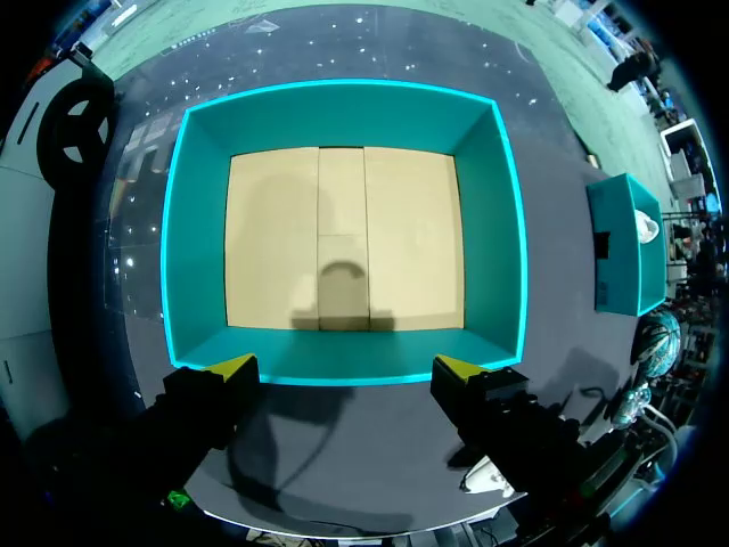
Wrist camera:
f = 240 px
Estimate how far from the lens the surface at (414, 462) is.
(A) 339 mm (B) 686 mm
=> A
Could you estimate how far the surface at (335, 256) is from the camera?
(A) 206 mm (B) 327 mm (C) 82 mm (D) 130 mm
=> B
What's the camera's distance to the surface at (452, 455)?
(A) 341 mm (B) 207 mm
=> A
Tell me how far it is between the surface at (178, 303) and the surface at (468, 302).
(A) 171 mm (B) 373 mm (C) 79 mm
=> B
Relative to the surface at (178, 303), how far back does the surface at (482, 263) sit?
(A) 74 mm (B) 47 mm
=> A
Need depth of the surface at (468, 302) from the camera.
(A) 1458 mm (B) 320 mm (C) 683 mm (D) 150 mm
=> B
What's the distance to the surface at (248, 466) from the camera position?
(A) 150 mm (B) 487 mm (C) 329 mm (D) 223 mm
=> C
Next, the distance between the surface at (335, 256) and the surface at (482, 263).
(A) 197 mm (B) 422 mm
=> A
